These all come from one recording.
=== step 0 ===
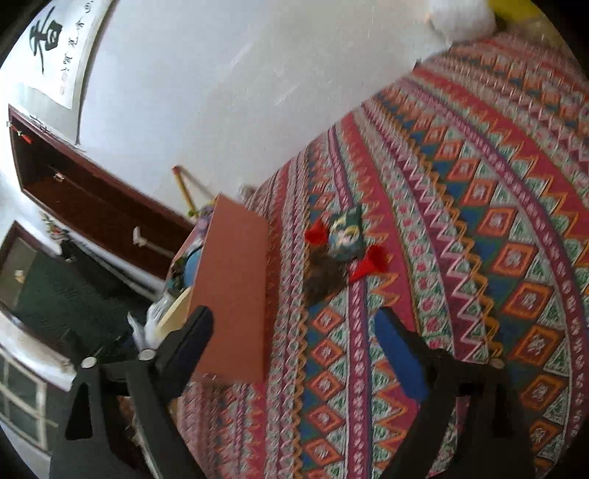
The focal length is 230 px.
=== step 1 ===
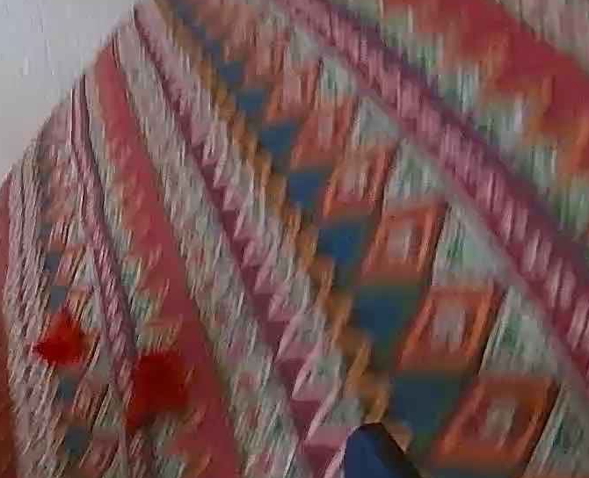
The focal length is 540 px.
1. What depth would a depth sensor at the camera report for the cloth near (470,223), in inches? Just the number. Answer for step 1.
9.6
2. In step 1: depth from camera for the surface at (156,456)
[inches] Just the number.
12.0
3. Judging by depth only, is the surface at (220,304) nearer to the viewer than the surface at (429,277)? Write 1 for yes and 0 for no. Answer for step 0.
0
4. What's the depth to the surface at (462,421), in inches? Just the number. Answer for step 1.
8.2
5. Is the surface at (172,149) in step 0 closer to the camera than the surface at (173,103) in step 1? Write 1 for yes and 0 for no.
0
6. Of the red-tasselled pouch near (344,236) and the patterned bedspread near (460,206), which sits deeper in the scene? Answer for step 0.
red-tasselled pouch
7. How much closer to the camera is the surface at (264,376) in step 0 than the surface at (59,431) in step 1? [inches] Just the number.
3.7
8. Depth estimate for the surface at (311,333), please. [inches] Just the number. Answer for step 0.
10.1
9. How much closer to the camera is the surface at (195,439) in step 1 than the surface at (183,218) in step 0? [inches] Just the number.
24.9
